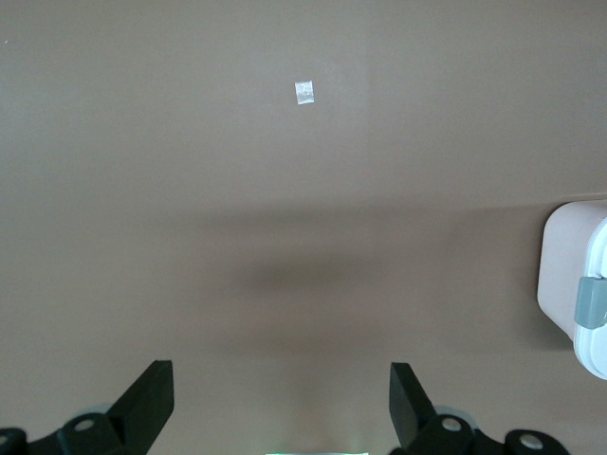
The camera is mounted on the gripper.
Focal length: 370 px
how far away is the surface at (399, 188) from the camera in this shot
Answer in millimeters. Answer in a sentence. The surface at (399, 188) is at a depth of 558 millimetres.
Identify the one closer to the camera: the surface at (10, 279) or the surface at (73, 78). Answer in a sentence. Of the surface at (10, 279) and the surface at (73, 78), the lower depth value goes to the surface at (73, 78).
closer to camera: the surface at (73, 340) or the surface at (494, 158)? Answer in a sentence. Weighing the surface at (73, 340) against the surface at (494, 158) for camera distance, the nearer is the surface at (494, 158).
